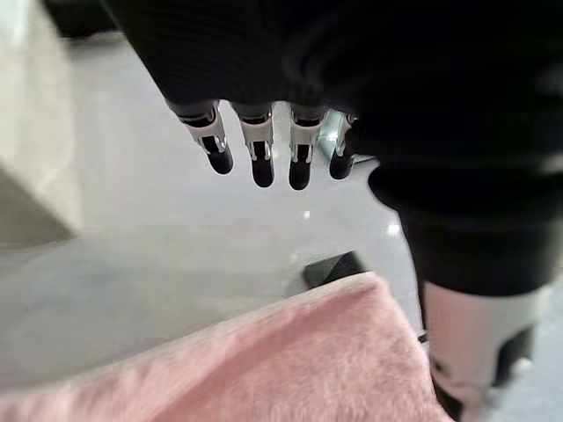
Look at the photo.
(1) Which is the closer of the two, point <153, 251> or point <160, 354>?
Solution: Point <160, 354>
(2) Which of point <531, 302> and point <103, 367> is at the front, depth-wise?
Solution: Point <531, 302>
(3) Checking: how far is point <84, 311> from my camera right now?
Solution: 25.6 cm
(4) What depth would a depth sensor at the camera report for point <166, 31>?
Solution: 6.6 cm
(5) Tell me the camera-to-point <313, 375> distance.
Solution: 22.1 cm
